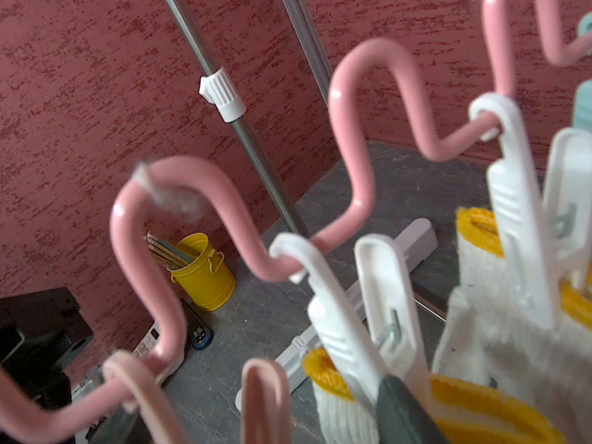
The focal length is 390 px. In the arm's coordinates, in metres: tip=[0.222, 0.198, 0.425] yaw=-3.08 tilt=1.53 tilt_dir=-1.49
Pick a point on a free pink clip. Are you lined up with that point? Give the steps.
Free pink clip: pixel (260, 441)
Spot straight below the gripper: (269, 403)
Offset right in the image ≈ -0.006 m
Offset up in the image ≈ -0.004 m
Image right, in the arm's axes = (cos(yaw), sin(yaw)) = (cos(-3.08), sin(-3.08)) = (-0.998, -0.062)
Image up, in the arm's axes = (-sin(yaw), cos(yaw)) = (0.062, -0.998)
Move = offset right × image right + offset up × image up = -0.006 × (-0.998, -0.062) + (-0.004) × (0.062, -0.998) = (0.006, 0.004) m
New position = tip + move = (0.222, 0.198) + (0.006, 0.004) = (0.228, 0.202) m
Length of the move = √(0.006² + 0.004²) = 0.007 m
Lined up (within 0.02 m)? 0.007 < 0.02, so yes
